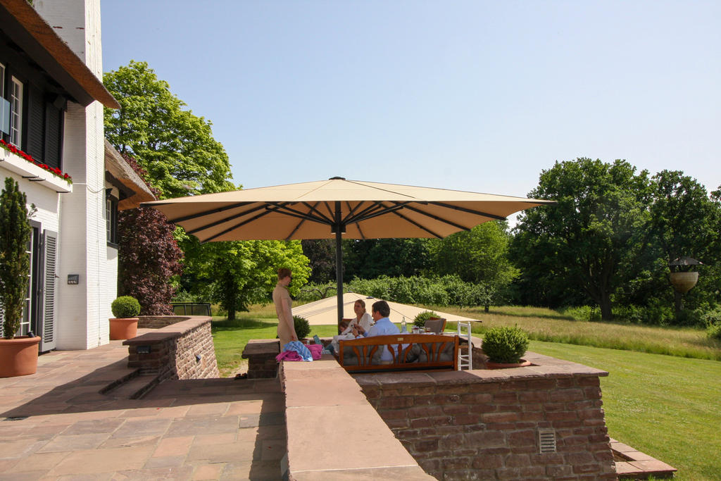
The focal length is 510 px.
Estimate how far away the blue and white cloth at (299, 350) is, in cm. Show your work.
Opposite edges: (283, 346), (313, 358)
Physical span ≈ 35.4 cm
Span in pixels = √((313 - 283)² + (358 - 346)²) = 32 px
Distance from the camera = focal length · physical span / span in pixels = 510 · 35.4 / 32 = 564.2 cm
